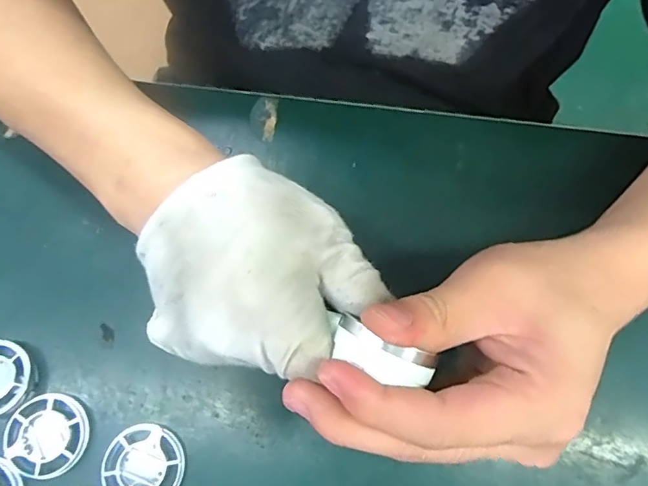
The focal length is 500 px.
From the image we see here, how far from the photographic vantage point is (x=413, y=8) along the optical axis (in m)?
0.33

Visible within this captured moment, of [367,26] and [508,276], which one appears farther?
[367,26]

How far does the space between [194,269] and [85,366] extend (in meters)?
0.12

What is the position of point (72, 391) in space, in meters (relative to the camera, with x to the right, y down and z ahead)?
(-0.131, 0.077, 0.258)

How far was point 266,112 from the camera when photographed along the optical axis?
31.0 centimetres

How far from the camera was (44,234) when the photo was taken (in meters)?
0.28

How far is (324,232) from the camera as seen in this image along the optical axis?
0.666ft

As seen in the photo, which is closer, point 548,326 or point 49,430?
point 548,326

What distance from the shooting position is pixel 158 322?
21.4 centimetres

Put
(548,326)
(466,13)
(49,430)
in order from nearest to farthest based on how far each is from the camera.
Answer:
1. (548,326)
2. (49,430)
3. (466,13)

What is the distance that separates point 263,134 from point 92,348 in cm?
15.7

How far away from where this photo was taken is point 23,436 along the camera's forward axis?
0.24 meters

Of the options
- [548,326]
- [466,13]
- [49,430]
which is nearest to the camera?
[548,326]

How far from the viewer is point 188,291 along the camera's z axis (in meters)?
0.19

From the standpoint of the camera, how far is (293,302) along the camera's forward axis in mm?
180

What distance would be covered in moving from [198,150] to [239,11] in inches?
6.73

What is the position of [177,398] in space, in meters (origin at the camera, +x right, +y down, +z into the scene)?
(-0.078, 0.083, 0.264)

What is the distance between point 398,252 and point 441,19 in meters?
0.17

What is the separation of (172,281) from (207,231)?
0.087 feet

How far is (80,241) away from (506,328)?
23.0 centimetres

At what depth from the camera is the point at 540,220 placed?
11.89 inches

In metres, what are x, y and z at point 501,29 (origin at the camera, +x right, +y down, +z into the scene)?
(0.117, -0.140, 0.331)

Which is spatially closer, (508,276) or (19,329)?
(508,276)
